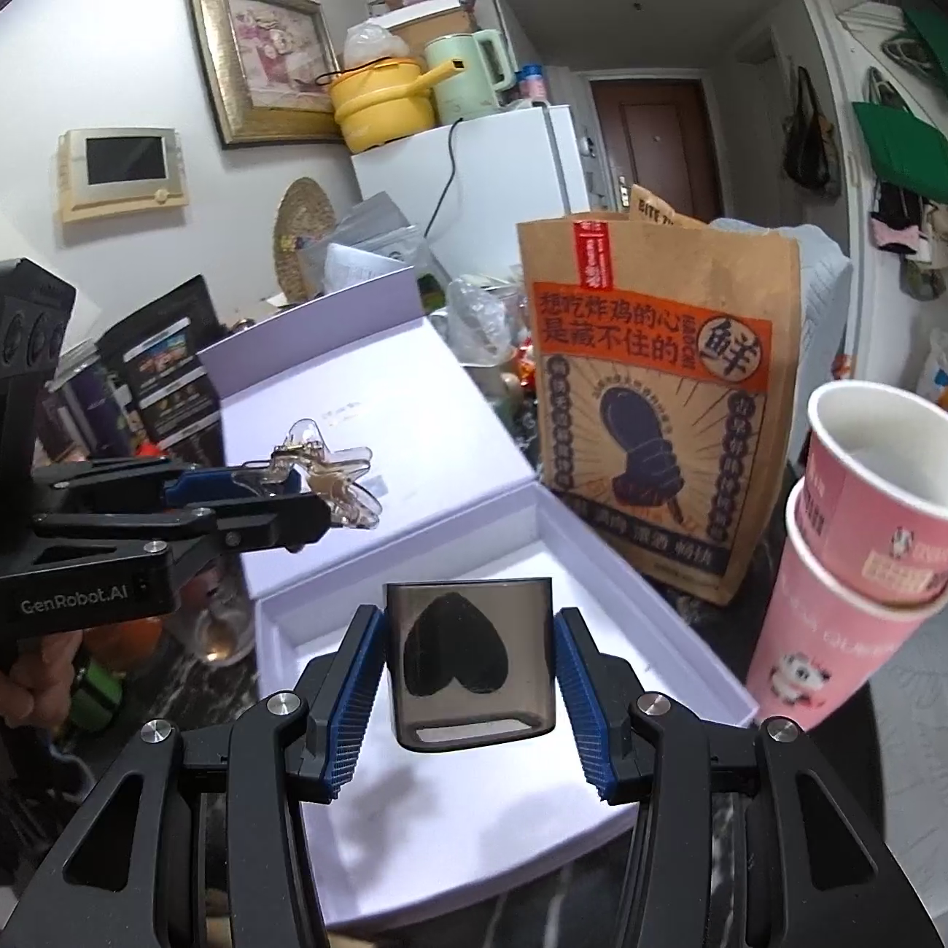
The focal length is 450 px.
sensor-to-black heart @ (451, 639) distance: 102 millimetres
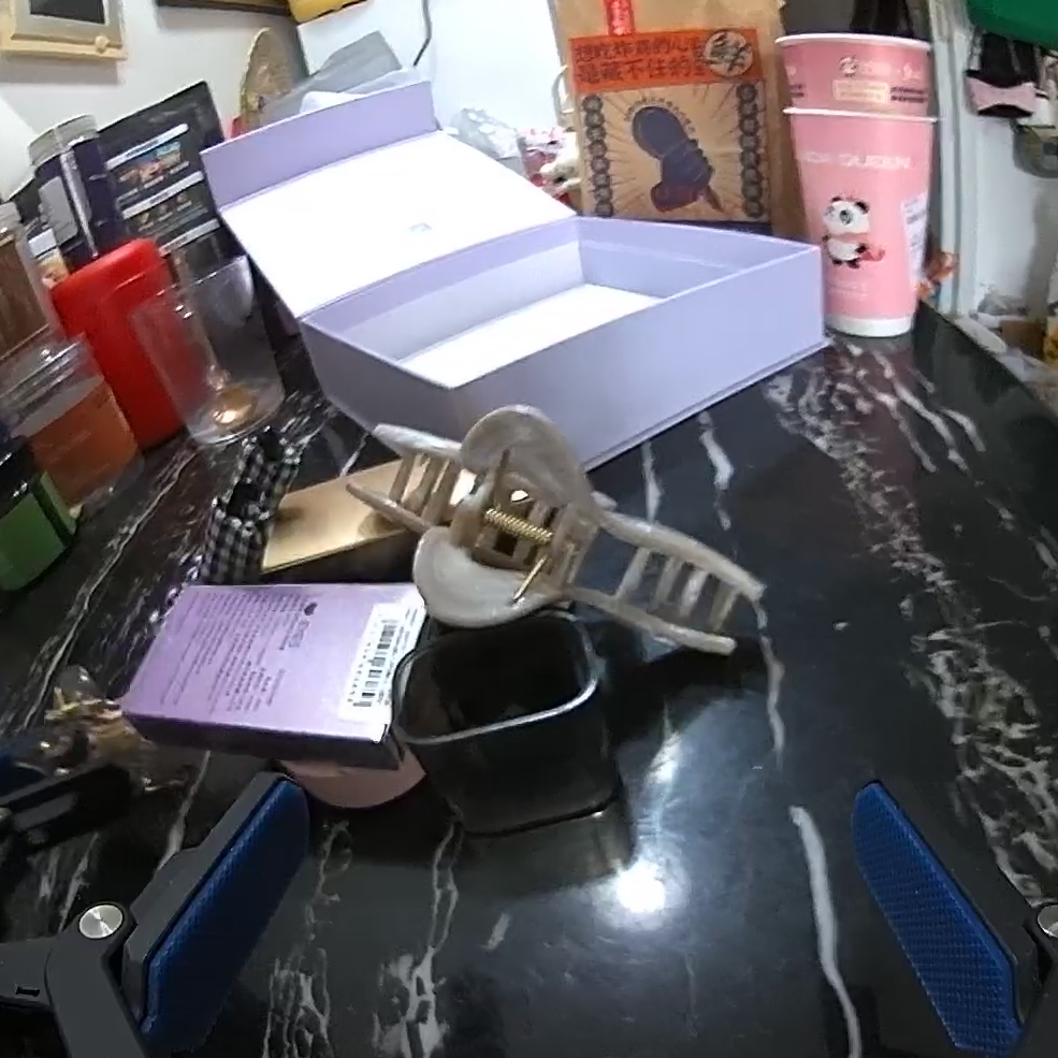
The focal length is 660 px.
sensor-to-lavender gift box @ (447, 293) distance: 416 millimetres
